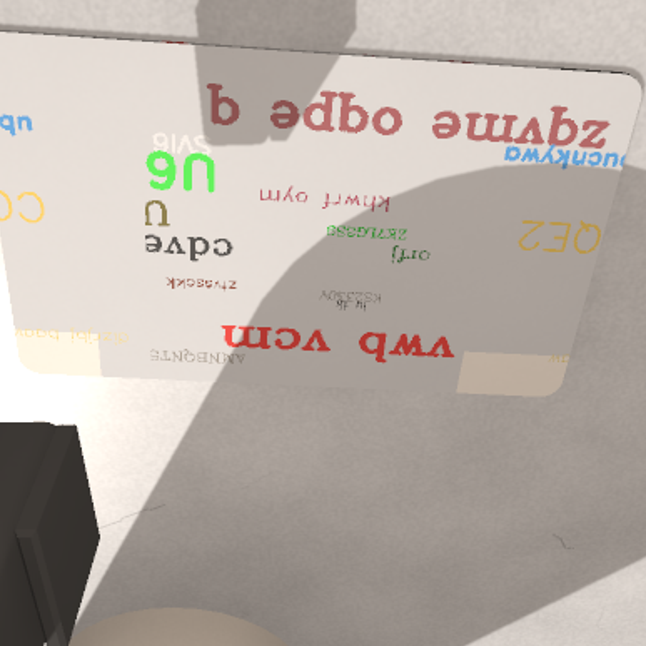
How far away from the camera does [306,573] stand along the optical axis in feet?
0.55

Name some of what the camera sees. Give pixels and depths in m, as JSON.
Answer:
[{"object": "card", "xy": [297, 211], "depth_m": 0.122}]

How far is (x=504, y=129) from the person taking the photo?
0.12m

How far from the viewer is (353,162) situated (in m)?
0.12

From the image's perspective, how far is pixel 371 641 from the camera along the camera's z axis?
180mm

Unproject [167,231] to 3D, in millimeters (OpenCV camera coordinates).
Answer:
(-22, -13, 124)

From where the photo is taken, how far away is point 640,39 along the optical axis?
0.358 feet

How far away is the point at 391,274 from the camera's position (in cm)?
12.8

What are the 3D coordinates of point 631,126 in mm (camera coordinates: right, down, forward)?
(41, -26, 115)

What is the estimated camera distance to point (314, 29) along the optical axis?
0.11 metres

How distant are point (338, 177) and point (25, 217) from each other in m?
0.04

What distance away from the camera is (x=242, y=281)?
0.13 metres
